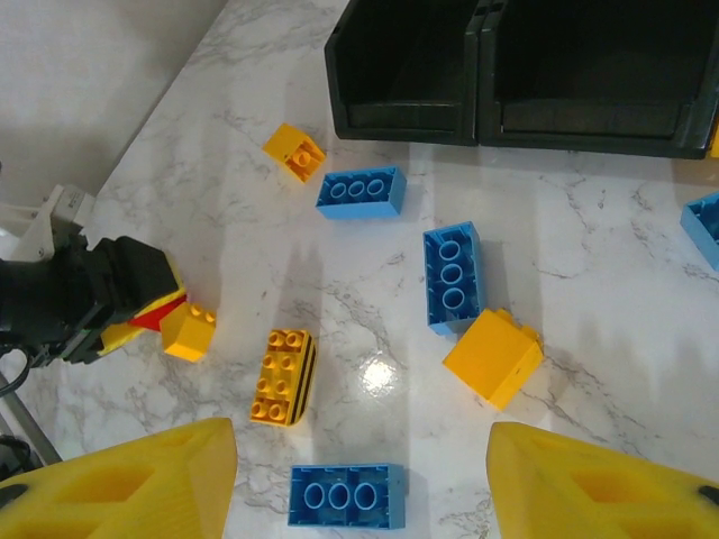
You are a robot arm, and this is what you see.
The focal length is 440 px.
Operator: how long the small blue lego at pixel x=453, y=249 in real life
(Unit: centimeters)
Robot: 6.7 cm.
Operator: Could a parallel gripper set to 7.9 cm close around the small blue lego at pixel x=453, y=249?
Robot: Yes.
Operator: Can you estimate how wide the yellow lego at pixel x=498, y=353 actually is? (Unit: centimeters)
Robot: 4.1 cm.
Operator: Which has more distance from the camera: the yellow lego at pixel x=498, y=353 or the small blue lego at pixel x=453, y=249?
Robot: The small blue lego.
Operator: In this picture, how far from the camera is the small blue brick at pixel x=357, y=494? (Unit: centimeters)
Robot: 23.5 cm.
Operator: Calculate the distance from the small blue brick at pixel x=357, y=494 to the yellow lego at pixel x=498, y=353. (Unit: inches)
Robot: 4.2 in.
